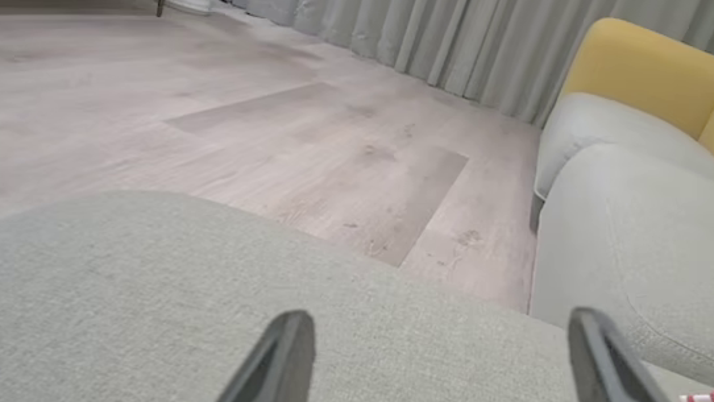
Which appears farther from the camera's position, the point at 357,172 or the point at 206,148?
the point at 357,172

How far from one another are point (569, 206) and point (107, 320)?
1019mm

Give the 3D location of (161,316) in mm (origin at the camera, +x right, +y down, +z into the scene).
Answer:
(-94, 57, 321)

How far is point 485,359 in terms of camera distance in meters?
0.360

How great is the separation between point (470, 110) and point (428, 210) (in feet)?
5.790

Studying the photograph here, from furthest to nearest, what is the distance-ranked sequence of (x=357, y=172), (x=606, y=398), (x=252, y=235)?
(x=357, y=172) → (x=252, y=235) → (x=606, y=398)

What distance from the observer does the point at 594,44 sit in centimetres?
272.8

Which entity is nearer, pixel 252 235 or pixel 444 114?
pixel 252 235

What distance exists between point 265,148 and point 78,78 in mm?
525

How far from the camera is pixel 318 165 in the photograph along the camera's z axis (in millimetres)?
1809

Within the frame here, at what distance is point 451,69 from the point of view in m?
3.735

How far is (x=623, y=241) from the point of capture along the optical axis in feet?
2.734

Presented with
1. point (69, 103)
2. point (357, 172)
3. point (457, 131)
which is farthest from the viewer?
point (457, 131)

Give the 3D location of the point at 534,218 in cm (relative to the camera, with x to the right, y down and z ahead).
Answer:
(53.8, 5.0, 192.7)

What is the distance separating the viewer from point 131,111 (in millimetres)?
1741

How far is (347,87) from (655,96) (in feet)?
4.283

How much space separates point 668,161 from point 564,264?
30.81 inches

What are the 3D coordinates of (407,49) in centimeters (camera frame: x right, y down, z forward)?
(29.5, -85.5, 377.7)

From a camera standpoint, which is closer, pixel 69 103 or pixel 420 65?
pixel 69 103

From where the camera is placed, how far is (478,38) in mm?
3651

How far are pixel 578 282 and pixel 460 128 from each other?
2101 mm

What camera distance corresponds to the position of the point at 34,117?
1.511 m

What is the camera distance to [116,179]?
1.345 meters
